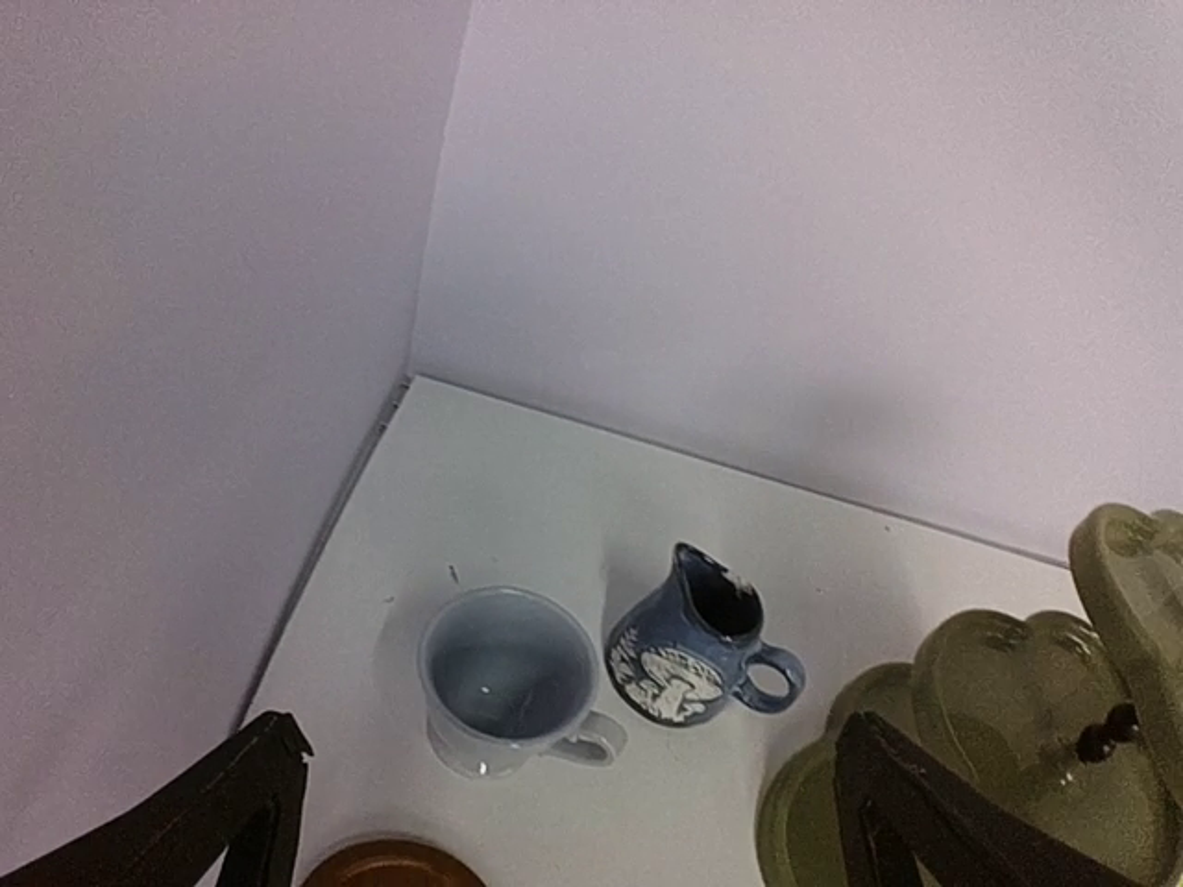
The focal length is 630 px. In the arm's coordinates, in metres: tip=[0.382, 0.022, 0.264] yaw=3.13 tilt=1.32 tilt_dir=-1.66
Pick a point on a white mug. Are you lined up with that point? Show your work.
White mug: at (496, 682)
Going straight down, the gripper lands: below the image
Error right in the image ≈ 0.019 m
Error up in the image ≈ 0.123 m
Image right, in the arm's axes = (cos(yaw), sin(yaw)) = (cos(3.13), sin(3.13)) = (-1.000, 0.012)
Image up, in the arm's axes = (-sin(yaw), cos(yaw)) = (-0.012, -1.000)
Move = error right × image right + error up × image up = 0.019 × (-1.000, 0.012) + 0.123 × (-0.012, -1.000) = (-0.020, -0.123) m
Goal = tip + move = (0.382, 0.022) + (-0.020, -0.123) = (0.362, -0.101) m
Distance to move = √((-0.020)² + (-0.123)²) = 0.125 m
Lined up (within 0.02 m)? 0.125 ≥ 0.02, so no
